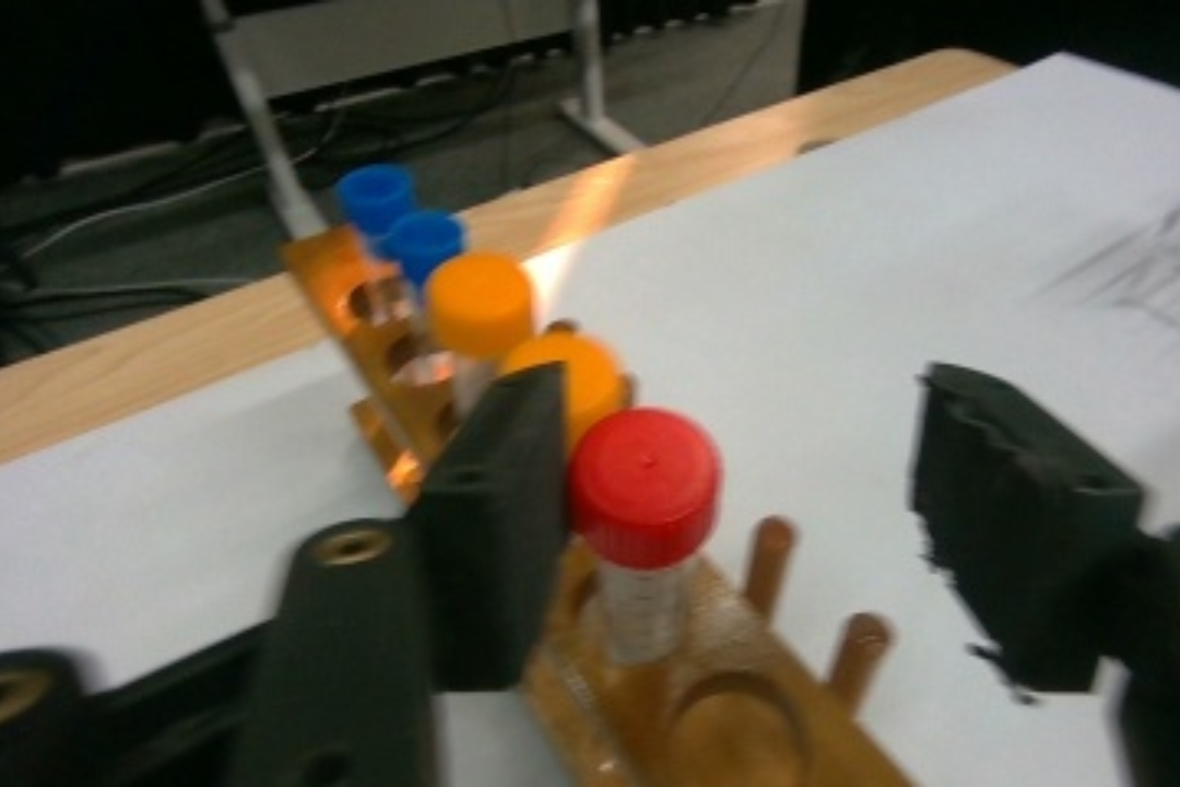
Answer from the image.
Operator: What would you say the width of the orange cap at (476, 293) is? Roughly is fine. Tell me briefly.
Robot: Somewhere near 2 centimeters.
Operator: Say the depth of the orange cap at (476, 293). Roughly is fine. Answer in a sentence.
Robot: That's 14 centimeters.
